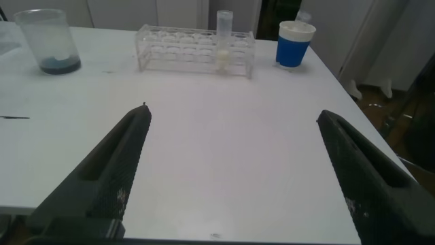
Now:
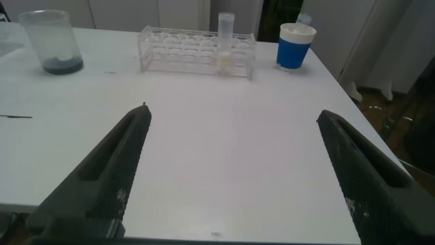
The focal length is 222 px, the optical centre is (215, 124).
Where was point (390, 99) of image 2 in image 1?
[390, 96]
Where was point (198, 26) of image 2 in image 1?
[196, 25]
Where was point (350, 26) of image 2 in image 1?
[349, 24]
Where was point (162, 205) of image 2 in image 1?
[161, 206]
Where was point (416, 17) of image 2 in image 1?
[415, 14]
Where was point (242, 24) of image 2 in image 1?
[241, 22]
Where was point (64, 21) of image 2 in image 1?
[61, 20]
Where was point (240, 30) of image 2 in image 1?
[239, 29]
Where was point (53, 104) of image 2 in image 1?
[50, 104]
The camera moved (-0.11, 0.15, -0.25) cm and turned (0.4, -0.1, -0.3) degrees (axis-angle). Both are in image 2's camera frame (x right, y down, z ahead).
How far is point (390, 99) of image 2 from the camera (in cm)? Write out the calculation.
Match in image 1: (390, 96)
Lens distortion: small
With the camera's turn undone = (390, 96) rotated by (-0.4, 0.1, 0.3) degrees = (391, 98)
Shift in x = 391 − 390 = 1 px, too small to triangulate
Depth ≈ 172.5 cm
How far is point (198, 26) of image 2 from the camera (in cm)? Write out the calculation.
Match in image 1: (196, 25)
Lens distortion: small
With the camera's turn undone = (196, 25) rotated by (-0.4, 0.1, 0.3) degrees = (197, 27)
Shift in x = 197 − 198 = -1 px, too small to triangulate
Depth ≈ 107.2 cm
